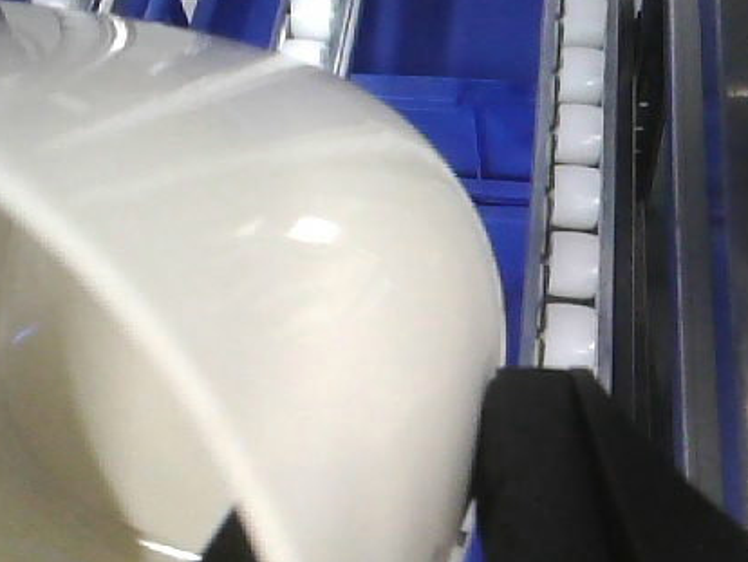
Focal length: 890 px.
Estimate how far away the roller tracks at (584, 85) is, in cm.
43.3
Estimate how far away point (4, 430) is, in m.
0.161
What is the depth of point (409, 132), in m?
0.118
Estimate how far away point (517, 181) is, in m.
0.797
